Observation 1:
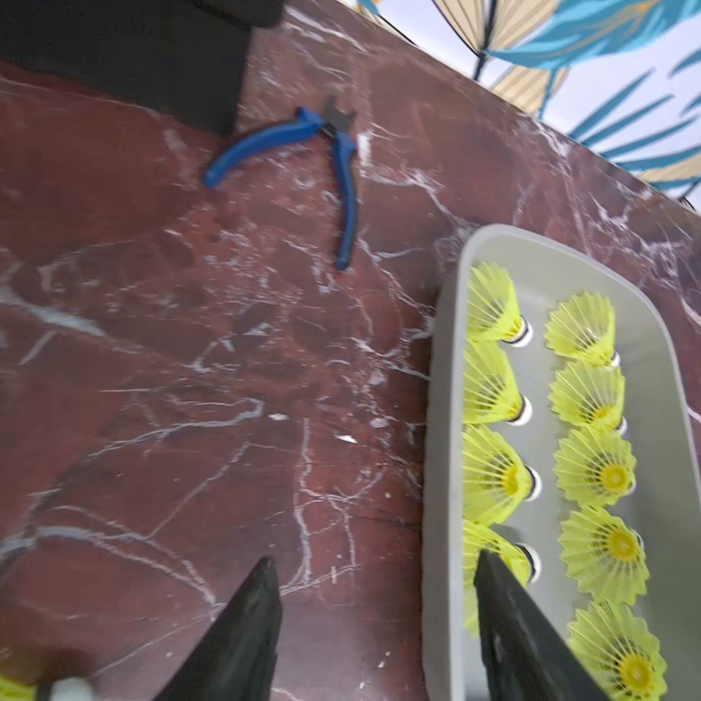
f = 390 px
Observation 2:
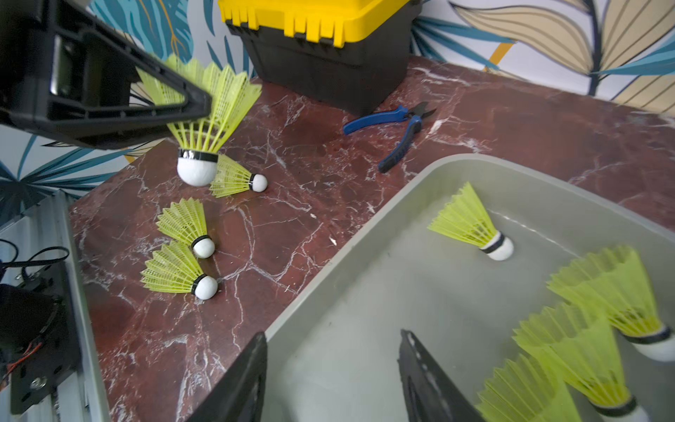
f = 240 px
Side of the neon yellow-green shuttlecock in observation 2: right.
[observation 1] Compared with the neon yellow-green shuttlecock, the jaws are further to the left in the image.
